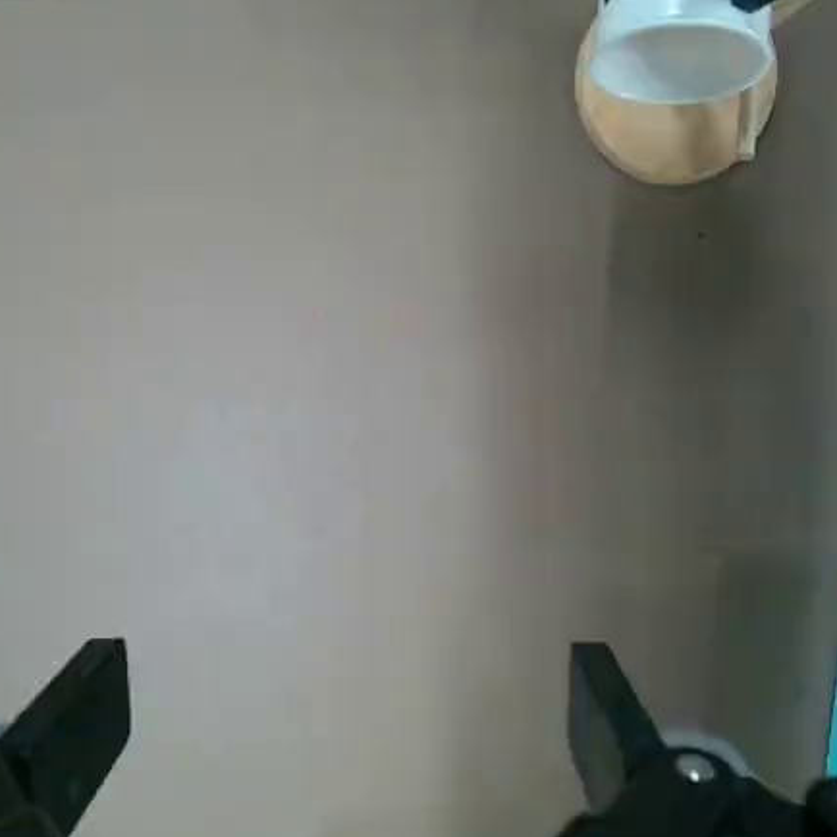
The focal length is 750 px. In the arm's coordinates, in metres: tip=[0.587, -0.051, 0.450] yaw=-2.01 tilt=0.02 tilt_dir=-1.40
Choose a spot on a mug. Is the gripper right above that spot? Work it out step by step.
Mug: at (683, 22)
Spot straight below the gripper: (381, 410)
Gap right in the picture ≈ 0.153 m
Gap up in the picture ≈ 0.215 m
Picture right, in the arm's axes = (cos(yaw), sin(yaw)) = (cos(-2.01), sin(-2.01)) = (-0.425, -0.905)
Picture up, in the arm's axes = (-sin(yaw), cos(yaw)) = (0.905, -0.425)
Move = gap right × picture right + gap up × picture up = 0.153 × (-0.425, -0.905) + 0.215 × (0.905, -0.425) = (0.130, -0.230) m
Target = tip + move = (0.587, -0.051) + (0.130, -0.230) = (0.717, -0.281) m
Distance to move = √(0.130² + (-0.230)²) = 0.264 m
Lined up (within 0.02 m)? 0.264 ≥ 0.02, so no
